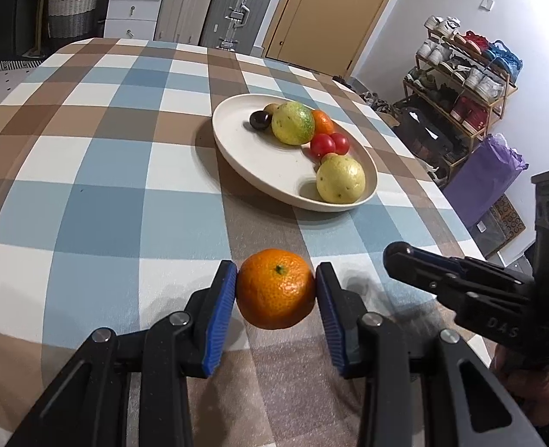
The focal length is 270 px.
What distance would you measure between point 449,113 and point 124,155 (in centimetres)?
193.0

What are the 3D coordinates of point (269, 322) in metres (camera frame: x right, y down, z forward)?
(-0.002, 0.047, 0.120)

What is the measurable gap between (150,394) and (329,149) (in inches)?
13.39

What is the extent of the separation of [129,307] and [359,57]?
3548mm

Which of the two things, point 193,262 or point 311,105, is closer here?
point 193,262

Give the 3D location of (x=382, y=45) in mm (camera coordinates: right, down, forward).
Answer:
(1313, -2102, 2466)

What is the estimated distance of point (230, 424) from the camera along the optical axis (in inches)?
5.30

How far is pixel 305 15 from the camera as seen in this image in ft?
7.172

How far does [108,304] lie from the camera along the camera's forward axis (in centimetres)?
15.4

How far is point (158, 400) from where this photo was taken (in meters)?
0.048

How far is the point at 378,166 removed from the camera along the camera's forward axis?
0.428 meters

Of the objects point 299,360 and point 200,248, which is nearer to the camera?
point 299,360

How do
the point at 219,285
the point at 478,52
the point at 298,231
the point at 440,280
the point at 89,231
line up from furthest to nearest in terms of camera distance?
the point at 478,52 → the point at 298,231 → the point at 89,231 → the point at 440,280 → the point at 219,285

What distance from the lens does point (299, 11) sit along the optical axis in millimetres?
2141

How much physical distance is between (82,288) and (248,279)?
0.428 feet

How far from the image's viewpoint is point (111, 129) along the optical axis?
25.8 cm

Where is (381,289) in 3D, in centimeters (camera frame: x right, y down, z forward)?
(11.1, 7.0, 25.5)

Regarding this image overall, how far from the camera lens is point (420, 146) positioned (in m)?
1.030

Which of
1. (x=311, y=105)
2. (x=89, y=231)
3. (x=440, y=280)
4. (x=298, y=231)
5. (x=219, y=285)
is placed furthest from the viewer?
(x=311, y=105)

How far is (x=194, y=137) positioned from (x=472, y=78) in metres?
1.803

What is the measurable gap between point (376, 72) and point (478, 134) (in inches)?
71.73

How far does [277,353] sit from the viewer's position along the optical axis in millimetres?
179

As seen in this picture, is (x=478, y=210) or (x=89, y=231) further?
(x=478, y=210)
